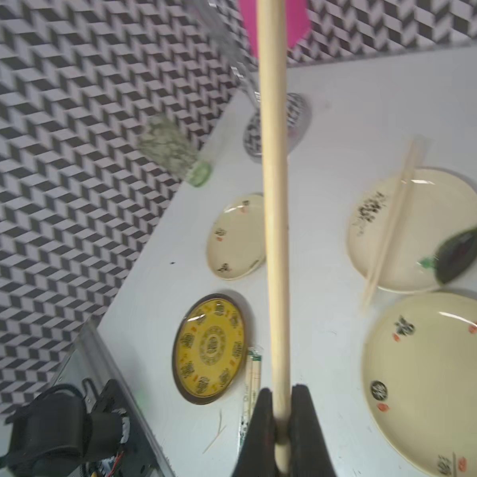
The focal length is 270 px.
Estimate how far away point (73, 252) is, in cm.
58.5
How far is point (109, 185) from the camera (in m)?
0.59
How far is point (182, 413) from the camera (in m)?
0.40
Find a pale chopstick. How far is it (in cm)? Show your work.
Pixel: (416, 151)
Edge pixels: (360, 307), (421, 136)
Size in pixels = sqrt((421 - 360)^2 + (307 - 136)^2) = 182 px
Real size ≈ 24.4 cm
Distance = focal length * real size / size in pixels = 270 * 24.4 / 182 = 36.2 cm
